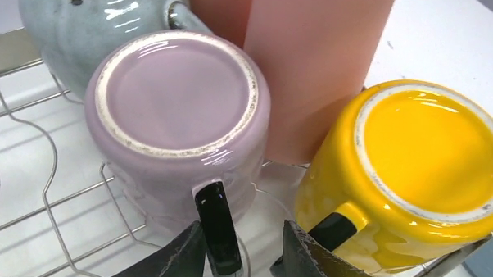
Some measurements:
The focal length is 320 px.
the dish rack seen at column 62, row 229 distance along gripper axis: 4.7 cm
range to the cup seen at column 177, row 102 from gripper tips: 6.3 cm
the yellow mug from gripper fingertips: 6.9 cm
